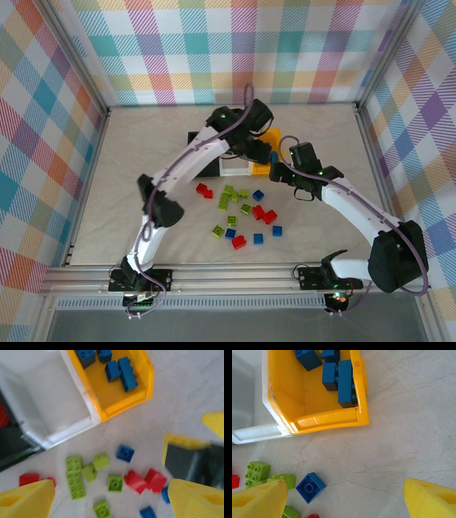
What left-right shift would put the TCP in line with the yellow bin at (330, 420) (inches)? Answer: Left: 0.7 inches.
